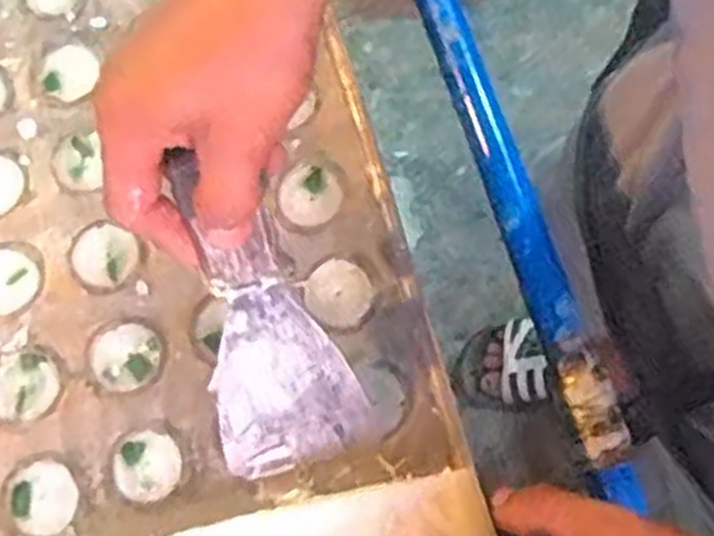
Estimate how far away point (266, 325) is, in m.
0.41
